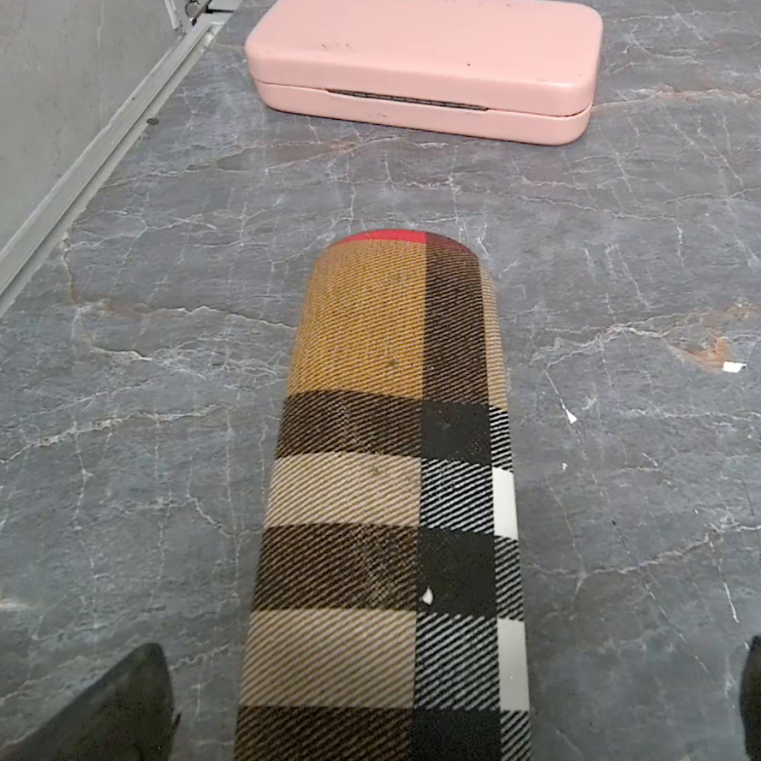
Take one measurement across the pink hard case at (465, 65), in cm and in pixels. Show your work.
True size ≈ 15.9 cm
Edge pixels: (244, 45), (597, 77)
Size in the image = √((597 - 244)² + (77 - 45)²) = 354 px
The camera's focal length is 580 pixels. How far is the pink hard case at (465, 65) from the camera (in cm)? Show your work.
Distance = focal length × true size / size in the image = 580 × 15.9 / 354 = 26.1 cm
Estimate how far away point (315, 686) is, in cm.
10.9
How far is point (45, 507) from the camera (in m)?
0.168
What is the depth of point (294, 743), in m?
0.103
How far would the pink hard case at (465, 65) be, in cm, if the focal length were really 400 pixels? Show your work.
Distance = focal length × true size / size in the image = 400 × 15.9 / 354 = 18.0 cm
